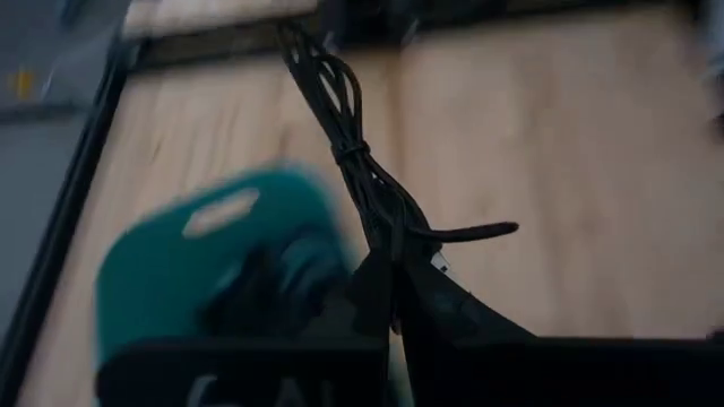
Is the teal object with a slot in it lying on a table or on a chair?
Table

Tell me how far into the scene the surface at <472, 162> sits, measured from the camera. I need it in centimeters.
~39.1 centimeters.

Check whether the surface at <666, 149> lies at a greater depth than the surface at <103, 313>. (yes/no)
Yes.

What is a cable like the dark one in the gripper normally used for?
Carrying power or data

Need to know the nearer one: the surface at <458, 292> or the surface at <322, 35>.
The surface at <458, 292>.

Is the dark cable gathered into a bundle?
Yes, the dark cable is gathered into a bundle.

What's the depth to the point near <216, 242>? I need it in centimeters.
~33.7 centimeters.

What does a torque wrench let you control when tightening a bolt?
How tightly the bolt is turned

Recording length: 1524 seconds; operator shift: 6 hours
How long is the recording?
The recording is 1524 seconds long.

